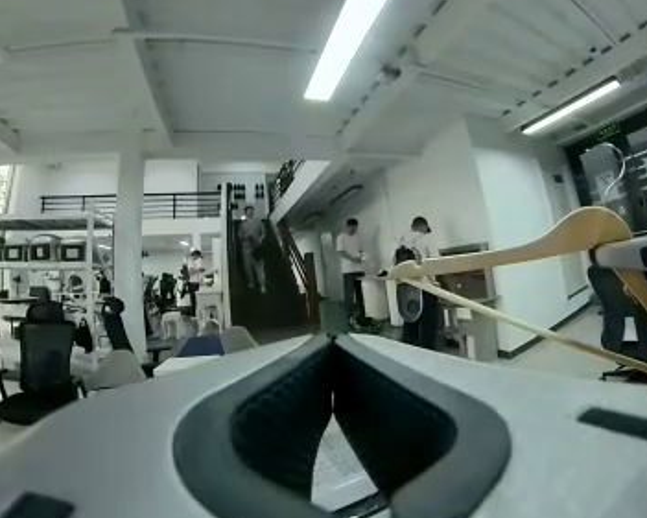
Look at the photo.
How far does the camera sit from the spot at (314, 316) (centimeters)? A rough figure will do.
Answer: Looks like 494 cm.
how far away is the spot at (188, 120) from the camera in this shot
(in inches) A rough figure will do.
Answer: It's roughly 97 in from the lens.
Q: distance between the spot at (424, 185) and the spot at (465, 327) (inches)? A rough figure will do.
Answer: Roughly 75 in in a straight line.
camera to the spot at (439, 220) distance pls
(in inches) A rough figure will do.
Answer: Somewhere near 136 in.
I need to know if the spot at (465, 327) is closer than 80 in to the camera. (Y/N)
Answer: N
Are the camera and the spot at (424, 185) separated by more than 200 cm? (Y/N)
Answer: Y
